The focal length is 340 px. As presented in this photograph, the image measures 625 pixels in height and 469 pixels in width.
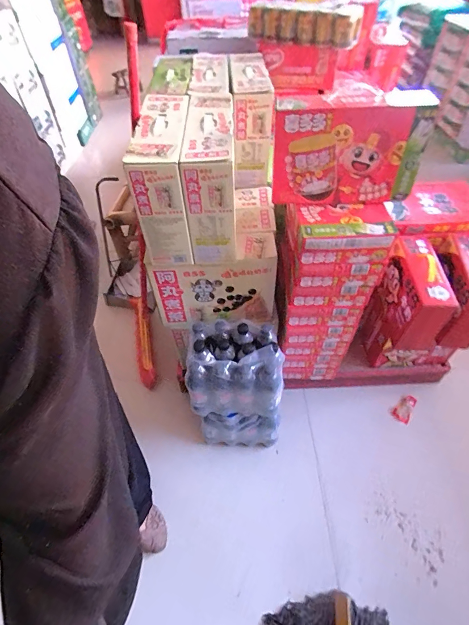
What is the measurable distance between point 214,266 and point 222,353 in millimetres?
243

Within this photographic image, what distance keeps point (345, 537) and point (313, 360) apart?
54.7 cm

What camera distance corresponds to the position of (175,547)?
3.560ft

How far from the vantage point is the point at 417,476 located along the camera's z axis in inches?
46.67

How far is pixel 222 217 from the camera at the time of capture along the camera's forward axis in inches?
30.72

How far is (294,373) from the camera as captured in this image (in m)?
1.255

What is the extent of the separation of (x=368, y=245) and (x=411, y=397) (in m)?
0.845

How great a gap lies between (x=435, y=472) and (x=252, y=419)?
718 millimetres

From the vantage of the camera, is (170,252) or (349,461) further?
(349,461)

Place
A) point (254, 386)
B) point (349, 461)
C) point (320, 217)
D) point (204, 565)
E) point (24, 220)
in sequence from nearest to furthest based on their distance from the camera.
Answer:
point (24, 220) → point (320, 217) → point (254, 386) → point (204, 565) → point (349, 461)

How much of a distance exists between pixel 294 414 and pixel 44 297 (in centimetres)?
126.4

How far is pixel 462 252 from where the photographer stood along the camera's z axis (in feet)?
3.646

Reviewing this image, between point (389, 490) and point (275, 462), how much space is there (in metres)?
0.384

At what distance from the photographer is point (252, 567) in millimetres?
1027

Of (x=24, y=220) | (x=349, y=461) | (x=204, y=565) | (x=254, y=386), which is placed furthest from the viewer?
(x=349, y=461)

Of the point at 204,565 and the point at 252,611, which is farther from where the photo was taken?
the point at 204,565

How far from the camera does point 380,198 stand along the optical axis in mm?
842

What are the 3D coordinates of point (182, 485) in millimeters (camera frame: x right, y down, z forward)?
(-182, 607, 1194)

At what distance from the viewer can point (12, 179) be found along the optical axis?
0.444 ft

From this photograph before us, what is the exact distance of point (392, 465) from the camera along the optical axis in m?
1.188

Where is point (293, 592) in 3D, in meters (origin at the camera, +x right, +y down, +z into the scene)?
(0.166, 0.792, 0.965)

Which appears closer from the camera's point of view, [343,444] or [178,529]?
[178,529]

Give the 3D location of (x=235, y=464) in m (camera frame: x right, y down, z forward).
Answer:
(0.005, 0.546, 1.223)
